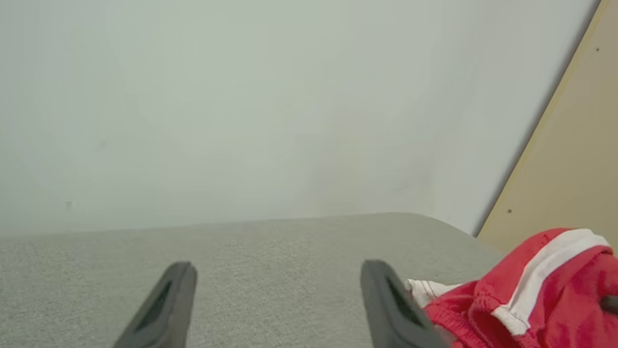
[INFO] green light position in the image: Not visible
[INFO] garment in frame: Y
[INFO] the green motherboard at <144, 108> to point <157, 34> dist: Green motherboard not visible
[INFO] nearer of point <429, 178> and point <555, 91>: Point <429, 178>
